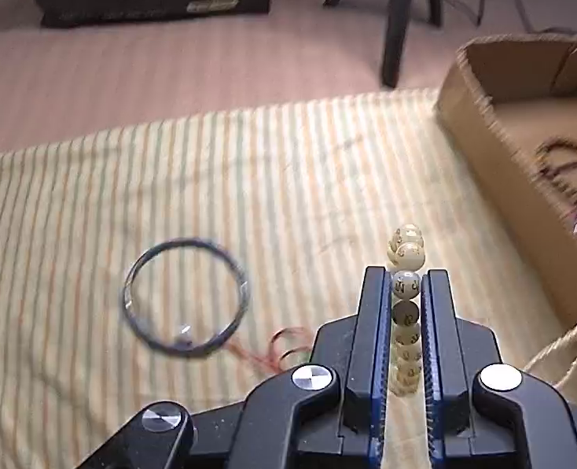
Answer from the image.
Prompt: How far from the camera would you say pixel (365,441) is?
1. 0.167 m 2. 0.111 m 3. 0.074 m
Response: 3

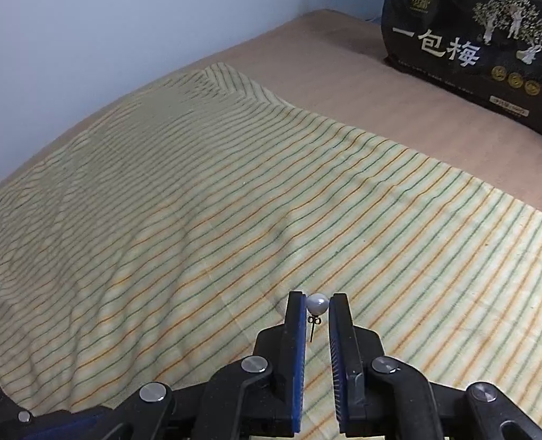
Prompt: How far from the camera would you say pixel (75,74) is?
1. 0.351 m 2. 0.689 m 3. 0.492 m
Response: 1

